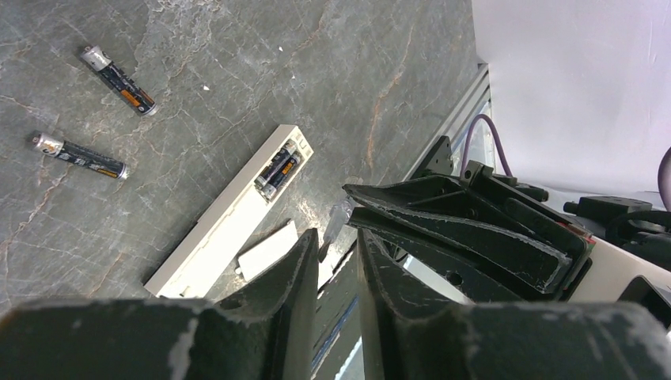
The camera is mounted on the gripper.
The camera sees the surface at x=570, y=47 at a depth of 52.5 centimeters.
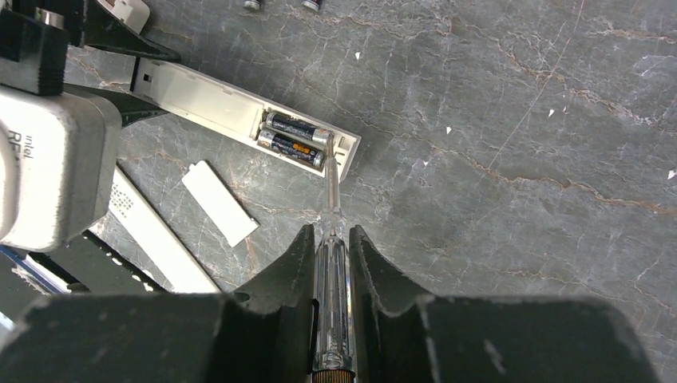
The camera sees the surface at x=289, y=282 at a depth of 8.5 centimeters.
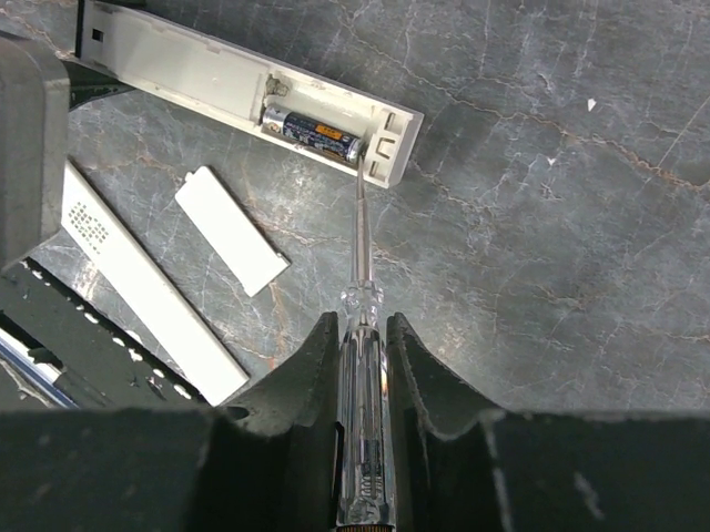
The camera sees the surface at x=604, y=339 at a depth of 19.1 centimeters.
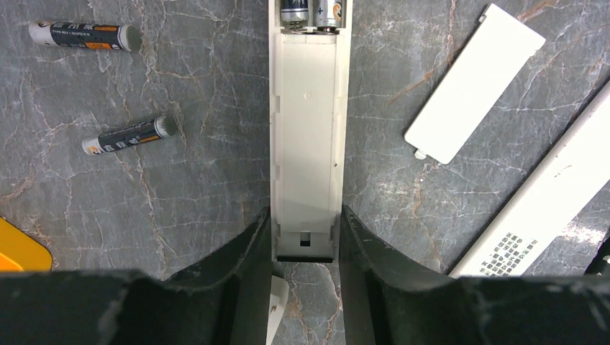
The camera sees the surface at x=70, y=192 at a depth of 15.9 centimeters.
